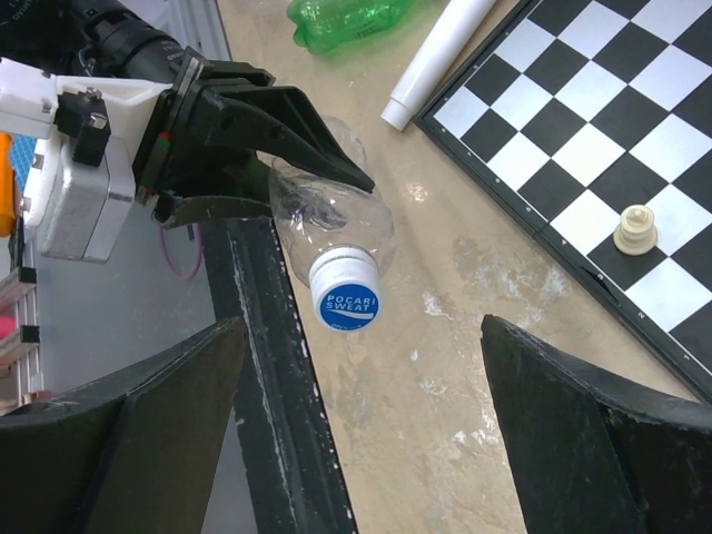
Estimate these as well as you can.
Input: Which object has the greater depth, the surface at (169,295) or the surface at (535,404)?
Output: The surface at (169,295)
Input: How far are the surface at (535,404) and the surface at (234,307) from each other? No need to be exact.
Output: 44 cm
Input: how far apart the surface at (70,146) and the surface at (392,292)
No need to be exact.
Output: 29 cm
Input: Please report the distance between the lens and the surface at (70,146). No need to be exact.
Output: 15 cm
